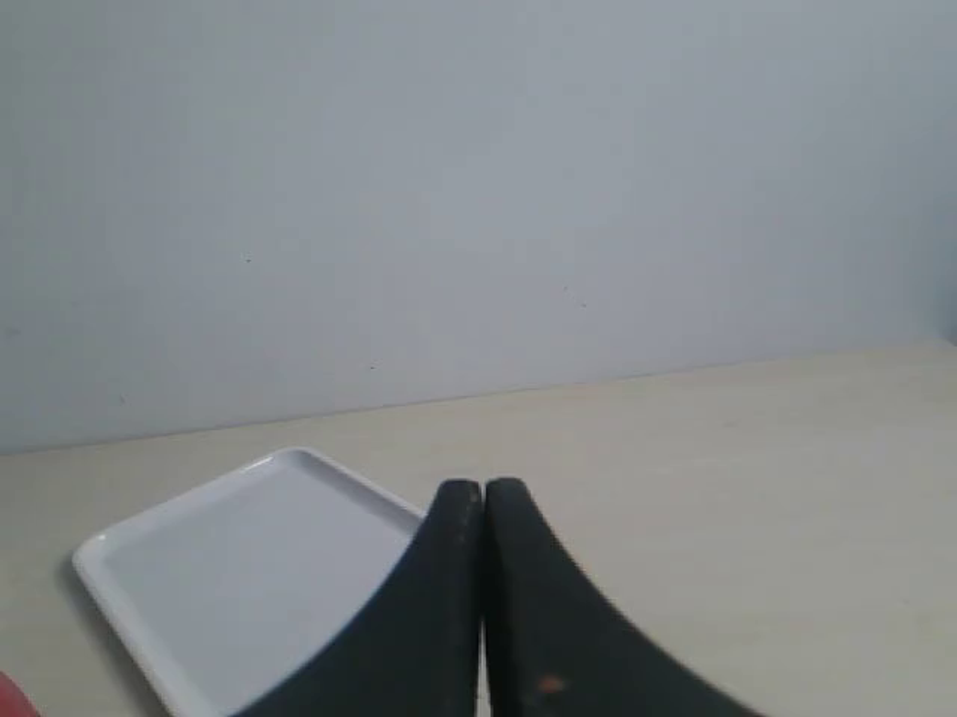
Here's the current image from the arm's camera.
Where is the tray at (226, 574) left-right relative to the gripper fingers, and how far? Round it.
Left 16 cm
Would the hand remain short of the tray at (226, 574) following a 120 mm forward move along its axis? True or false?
True
